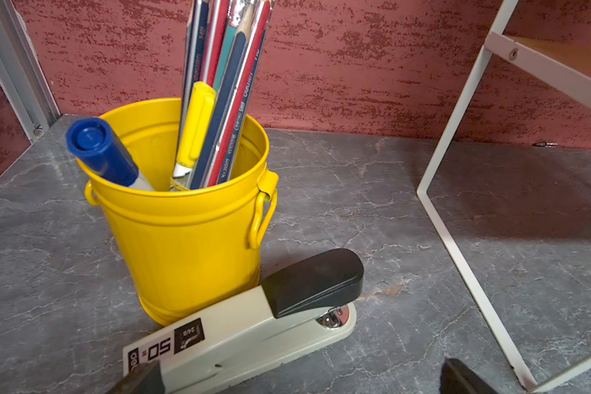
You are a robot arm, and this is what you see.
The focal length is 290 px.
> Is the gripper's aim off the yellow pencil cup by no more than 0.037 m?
no
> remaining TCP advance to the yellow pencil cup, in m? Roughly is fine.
0.06
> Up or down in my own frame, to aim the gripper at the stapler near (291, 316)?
down
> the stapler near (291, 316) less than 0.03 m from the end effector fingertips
no
